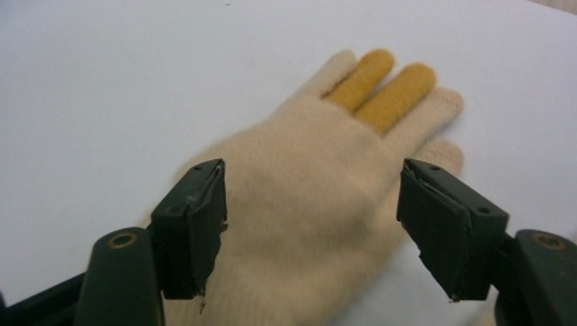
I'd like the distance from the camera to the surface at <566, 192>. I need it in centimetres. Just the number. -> 14.4
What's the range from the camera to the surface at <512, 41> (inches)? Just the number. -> 7.8
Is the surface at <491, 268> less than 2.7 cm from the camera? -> no
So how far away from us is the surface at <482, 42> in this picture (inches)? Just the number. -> 7.8
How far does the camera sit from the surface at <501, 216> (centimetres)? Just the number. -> 6.3
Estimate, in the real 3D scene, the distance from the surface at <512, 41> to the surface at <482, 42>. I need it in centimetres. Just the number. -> 2.1
